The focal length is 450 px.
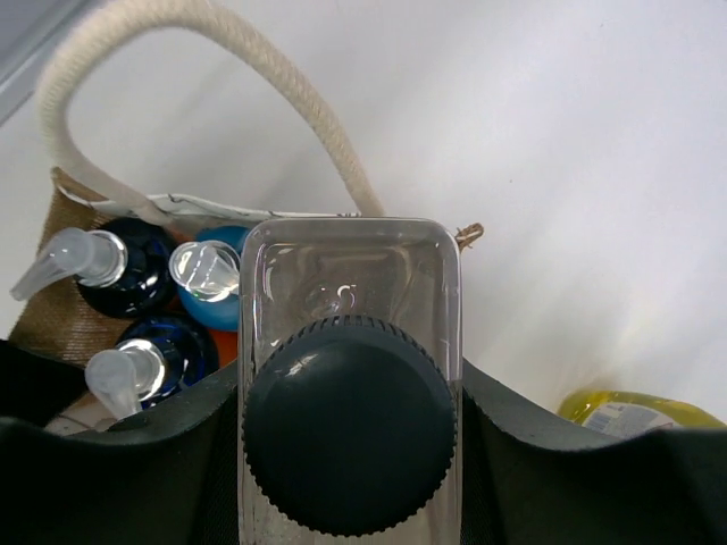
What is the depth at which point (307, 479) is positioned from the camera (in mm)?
75

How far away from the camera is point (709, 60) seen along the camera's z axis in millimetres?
383

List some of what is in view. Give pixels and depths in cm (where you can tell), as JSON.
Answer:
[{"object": "yellow bottle", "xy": [631, 412], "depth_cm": 28.0}, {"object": "clear bottle", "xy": [347, 278]}, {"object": "rope handle", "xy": [228, 47]}]

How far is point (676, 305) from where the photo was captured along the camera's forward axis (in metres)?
0.357

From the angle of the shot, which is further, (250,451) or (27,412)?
(27,412)

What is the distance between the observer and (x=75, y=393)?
0.751 feet

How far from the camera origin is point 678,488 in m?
0.033

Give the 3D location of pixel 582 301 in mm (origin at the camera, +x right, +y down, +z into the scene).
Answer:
(177, 20, 358)

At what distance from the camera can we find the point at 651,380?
1.147ft

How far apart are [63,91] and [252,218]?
0.323 feet

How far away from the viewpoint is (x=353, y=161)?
0.544ft

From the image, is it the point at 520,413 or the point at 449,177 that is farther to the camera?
the point at 449,177

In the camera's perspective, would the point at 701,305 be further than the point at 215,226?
Yes

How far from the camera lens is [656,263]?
36.1cm

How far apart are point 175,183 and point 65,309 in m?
0.179

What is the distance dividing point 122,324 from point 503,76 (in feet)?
1.156

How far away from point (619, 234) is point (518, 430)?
35.3 centimetres

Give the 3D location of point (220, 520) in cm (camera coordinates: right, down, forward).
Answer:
(-2.5, 4.3, 7.7)
